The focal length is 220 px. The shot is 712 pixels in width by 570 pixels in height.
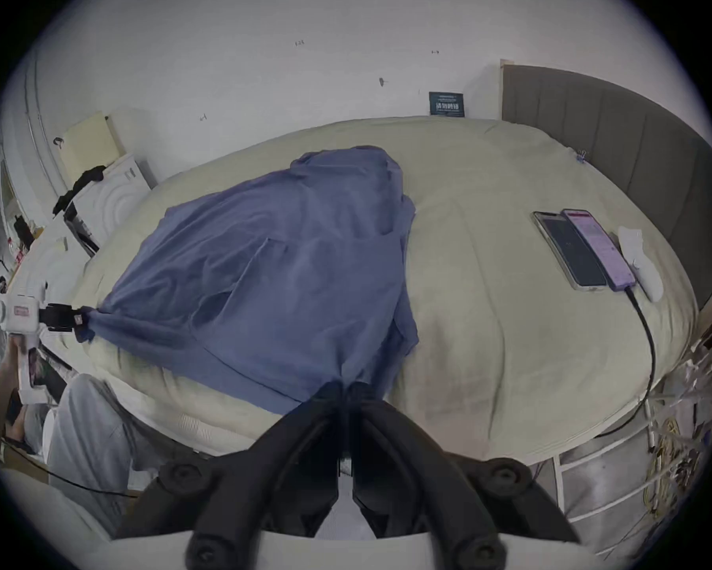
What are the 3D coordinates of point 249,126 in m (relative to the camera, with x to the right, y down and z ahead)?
(-0.558, -0.849, 0.913)

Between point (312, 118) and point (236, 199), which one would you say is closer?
point (236, 199)

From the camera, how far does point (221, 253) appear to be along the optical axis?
0.895 ft

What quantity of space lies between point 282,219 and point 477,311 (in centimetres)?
27.8

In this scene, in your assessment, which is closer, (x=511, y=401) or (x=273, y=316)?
(x=511, y=401)

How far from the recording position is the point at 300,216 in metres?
0.31

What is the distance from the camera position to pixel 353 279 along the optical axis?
8.60 inches

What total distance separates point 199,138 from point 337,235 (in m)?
1.37

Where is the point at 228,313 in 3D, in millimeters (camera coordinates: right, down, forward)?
(-132, 30, 208)

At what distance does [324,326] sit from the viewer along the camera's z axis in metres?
0.19

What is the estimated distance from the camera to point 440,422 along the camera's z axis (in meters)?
0.14

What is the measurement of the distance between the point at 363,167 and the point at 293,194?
0.13 meters

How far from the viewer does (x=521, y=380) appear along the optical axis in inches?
5.68

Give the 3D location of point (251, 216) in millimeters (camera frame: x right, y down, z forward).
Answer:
(-169, -113, 331)

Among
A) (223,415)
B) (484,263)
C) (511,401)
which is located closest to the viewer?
(511,401)

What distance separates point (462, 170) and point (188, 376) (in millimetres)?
507

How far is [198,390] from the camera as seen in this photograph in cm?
17.0

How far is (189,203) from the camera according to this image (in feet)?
1.35

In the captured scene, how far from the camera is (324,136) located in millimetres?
675

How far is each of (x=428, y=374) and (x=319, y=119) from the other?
1.18m

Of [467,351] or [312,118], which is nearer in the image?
[467,351]

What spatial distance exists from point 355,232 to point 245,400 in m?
0.22

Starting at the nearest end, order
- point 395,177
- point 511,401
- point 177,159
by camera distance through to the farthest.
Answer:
point 511,401 < point 395,177 < point 177,159
